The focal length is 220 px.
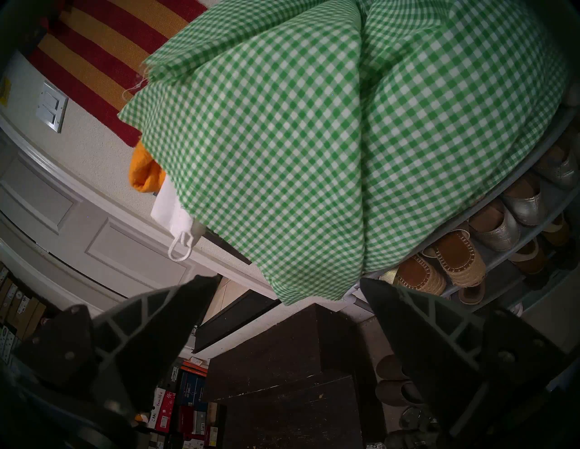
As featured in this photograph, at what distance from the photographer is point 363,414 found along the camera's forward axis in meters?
0.682

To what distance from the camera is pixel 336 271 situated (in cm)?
17.6

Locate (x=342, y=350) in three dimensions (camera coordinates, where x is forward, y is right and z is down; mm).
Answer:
(842, 217, 511)

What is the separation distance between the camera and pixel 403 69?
0.091 m

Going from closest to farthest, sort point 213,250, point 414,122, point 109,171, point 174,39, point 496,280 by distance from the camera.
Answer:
1. point 414,122
2. point 174,39
3. point 496,280
4. point 109,171
5. point 213,250

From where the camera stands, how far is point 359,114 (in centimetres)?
9.5

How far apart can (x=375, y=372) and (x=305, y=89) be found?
44.31 inches

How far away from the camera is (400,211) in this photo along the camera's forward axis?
12.8 cm

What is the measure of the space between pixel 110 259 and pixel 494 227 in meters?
1.625

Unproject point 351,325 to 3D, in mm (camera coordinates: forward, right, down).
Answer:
(1006, 299, 481)

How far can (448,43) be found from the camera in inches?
3.03

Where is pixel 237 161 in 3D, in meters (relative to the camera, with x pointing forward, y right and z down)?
(0.131, -0.031, -0.037)

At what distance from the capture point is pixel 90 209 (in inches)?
44.74

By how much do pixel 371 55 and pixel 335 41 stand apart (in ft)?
0.091

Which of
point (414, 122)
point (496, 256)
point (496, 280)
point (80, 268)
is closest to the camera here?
point (414, 122)

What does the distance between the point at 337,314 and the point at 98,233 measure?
1.390 m

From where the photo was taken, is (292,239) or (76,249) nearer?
(292,239)

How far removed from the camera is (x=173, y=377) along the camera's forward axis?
1.361 metres

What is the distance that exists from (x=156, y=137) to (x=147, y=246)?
140.1 cm

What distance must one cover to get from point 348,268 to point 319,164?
91 millimetres

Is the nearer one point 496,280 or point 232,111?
point 232,111

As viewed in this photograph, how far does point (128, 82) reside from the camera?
40.6cm

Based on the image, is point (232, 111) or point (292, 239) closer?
point (232, 111)
